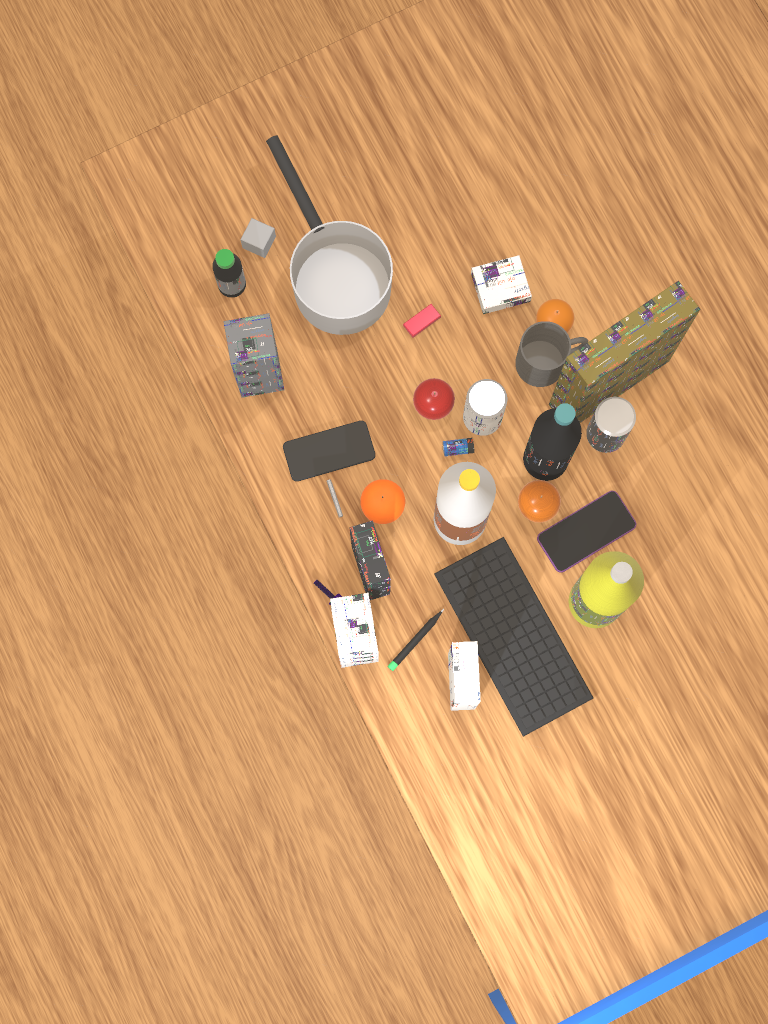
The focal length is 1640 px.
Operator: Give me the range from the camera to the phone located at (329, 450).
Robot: 2.73m
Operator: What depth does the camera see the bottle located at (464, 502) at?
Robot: 2.45m
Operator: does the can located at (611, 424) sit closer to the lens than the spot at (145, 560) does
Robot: yes
